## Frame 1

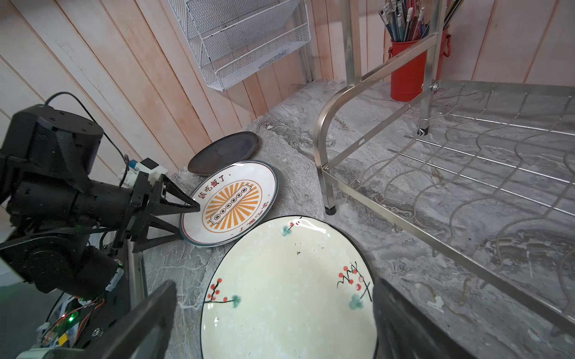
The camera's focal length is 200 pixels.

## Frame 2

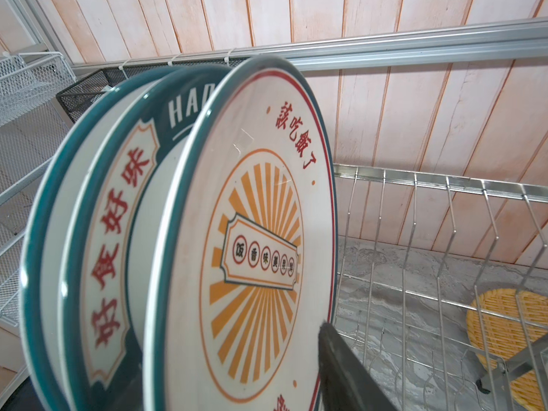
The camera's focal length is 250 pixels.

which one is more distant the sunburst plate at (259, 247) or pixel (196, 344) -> The sunburst plate at (259, 247)
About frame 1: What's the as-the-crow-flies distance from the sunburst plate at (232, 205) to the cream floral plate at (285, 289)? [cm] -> 19.0 centimeters
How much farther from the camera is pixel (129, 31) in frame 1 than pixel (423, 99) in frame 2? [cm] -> 9.0 centimeters
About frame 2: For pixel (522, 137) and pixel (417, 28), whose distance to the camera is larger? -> Pixel (522, 137)
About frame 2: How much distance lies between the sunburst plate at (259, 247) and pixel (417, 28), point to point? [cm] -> 37.7 centimeters
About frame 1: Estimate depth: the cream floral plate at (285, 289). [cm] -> 23.9 centimeters
